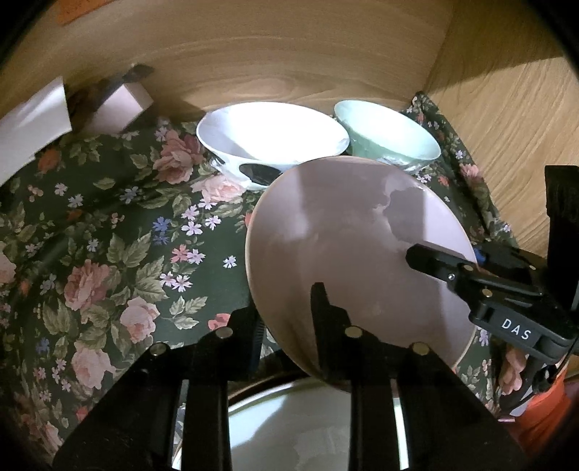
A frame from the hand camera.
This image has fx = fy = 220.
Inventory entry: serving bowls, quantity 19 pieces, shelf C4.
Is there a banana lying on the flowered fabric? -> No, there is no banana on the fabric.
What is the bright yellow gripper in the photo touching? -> The gripper is black, not yellow, and it is at the pinkish-grey bowl.
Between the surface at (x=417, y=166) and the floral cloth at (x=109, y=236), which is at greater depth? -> the surface at (x=417, y=166)
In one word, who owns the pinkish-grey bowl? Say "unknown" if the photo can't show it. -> Unknown
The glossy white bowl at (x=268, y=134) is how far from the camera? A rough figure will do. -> 24 centimetres
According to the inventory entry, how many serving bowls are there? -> 19 pieces
